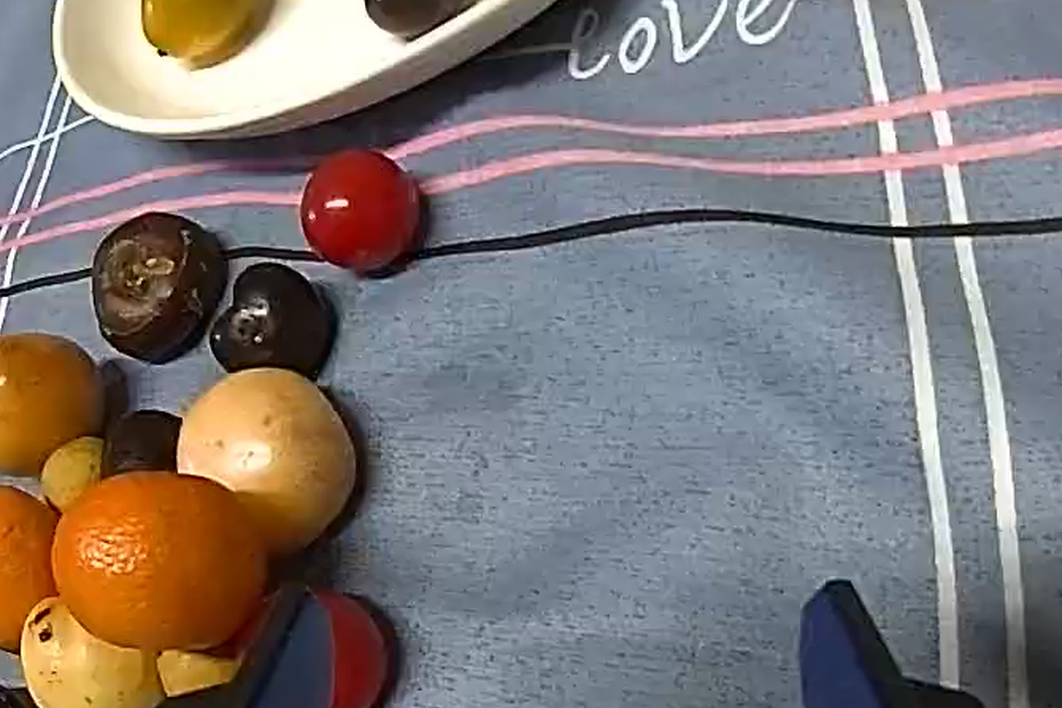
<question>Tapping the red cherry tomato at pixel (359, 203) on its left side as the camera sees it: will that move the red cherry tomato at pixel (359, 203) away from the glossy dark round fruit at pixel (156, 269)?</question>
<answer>Yes.</answer>
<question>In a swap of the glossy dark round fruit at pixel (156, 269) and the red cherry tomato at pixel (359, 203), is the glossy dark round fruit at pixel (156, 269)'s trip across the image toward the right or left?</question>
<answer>Right.</answer>
